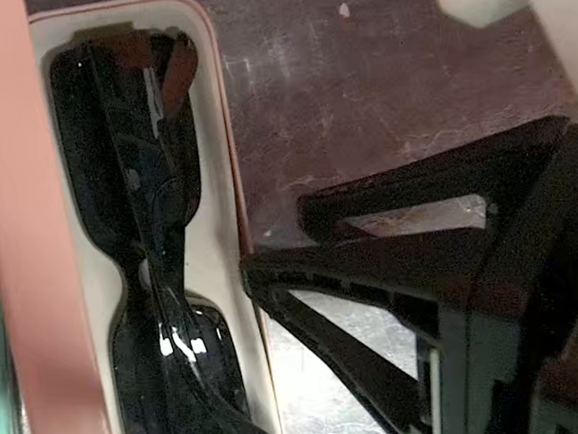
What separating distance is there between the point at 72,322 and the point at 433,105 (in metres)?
0.18

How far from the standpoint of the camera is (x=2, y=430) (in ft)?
0.51

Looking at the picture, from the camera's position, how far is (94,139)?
0.16 meters

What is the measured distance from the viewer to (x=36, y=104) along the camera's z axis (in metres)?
0.09

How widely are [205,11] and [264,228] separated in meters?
0.07

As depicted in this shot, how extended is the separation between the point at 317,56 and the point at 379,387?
11.1 centimetres

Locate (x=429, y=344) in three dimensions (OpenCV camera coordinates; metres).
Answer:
(0.027, 0.025, 0.124)

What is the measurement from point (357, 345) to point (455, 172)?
0.05 metres

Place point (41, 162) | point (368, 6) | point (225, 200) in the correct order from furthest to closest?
point (368, 6) → point (225, 200) → point (41, 162)

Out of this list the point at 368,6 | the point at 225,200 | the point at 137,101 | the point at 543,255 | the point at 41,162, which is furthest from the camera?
the point at 368,6

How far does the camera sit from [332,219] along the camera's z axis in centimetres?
19.9

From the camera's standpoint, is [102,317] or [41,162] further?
[102,317]

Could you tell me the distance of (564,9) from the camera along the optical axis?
10.1 cm

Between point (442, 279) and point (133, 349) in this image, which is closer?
point (442, 279)

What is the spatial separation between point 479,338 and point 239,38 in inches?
4.99

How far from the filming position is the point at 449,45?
23.6 centimetres

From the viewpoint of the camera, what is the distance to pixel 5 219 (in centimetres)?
8.7

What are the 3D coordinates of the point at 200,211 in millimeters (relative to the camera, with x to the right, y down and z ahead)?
(-33, -2, 194)

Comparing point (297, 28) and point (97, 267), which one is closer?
point (97, 267)

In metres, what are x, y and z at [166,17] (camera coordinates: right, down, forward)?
(-0.041, -0.061, 0.176)

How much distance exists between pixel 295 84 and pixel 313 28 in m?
0.02

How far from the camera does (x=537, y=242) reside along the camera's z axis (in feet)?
0.41

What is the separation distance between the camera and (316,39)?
210 mm
